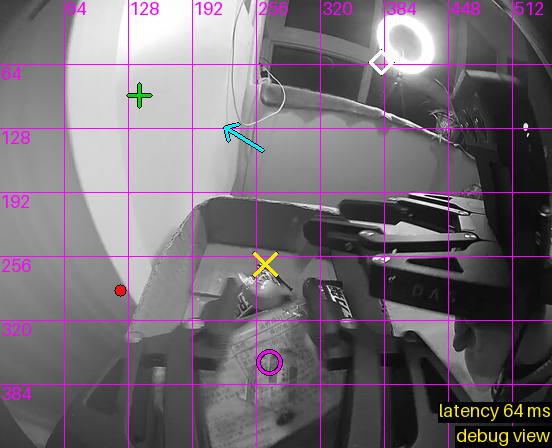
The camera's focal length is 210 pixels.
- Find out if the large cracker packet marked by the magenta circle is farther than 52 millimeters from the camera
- yes
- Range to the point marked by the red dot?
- 101 millimeters
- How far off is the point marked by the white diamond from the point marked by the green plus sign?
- 1639 millimeters
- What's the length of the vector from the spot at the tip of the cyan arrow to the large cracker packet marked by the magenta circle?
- 410 millimeters
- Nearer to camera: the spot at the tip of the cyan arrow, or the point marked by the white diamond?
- the spot at the tip of the cyan arrow
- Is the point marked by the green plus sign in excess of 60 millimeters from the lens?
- yes
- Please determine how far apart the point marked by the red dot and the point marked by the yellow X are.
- 141 millimeters
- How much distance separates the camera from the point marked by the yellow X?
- 213 millimeters
